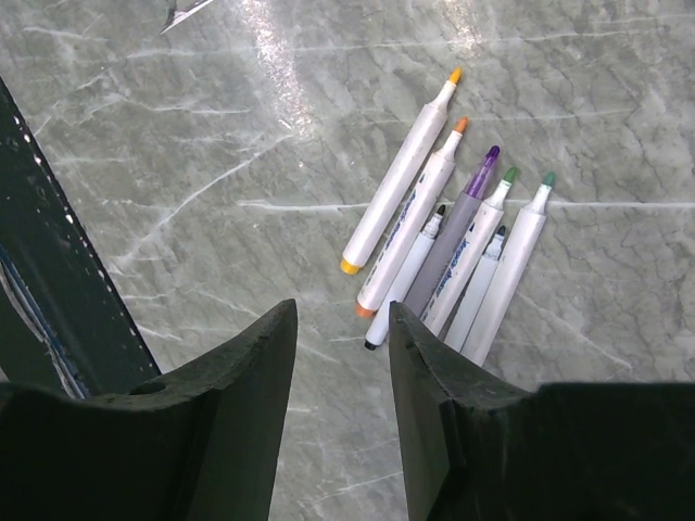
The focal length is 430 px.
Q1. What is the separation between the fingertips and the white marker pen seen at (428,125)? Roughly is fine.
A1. About 10 centimeters

